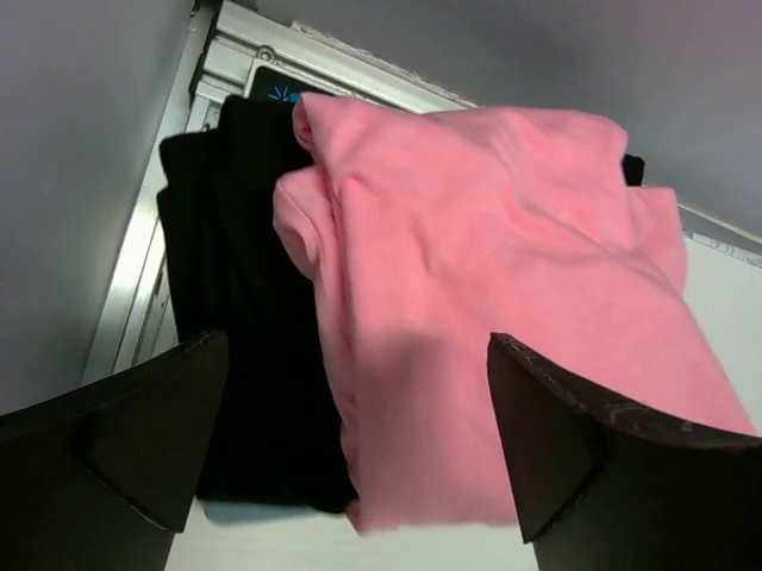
Input: Which way is the pink cloth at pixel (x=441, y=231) from the gripper, left or right?
Options: right | left
Output: right
Input: distance camera the pink cloth
Options: 180 mm | 92 mm
Output: 180 mm
